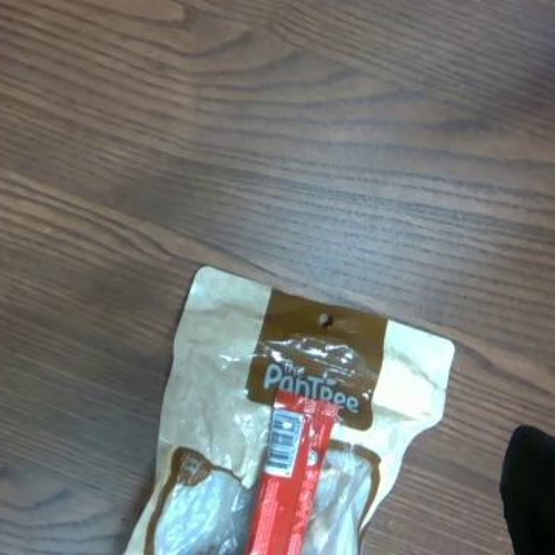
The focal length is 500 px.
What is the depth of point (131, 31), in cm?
28.4
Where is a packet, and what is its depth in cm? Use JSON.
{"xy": [265, 341], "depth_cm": 27.0}
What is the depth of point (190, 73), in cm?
28.4
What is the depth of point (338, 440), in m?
0.263
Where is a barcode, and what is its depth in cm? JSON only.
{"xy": [285, 421], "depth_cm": 25.8}
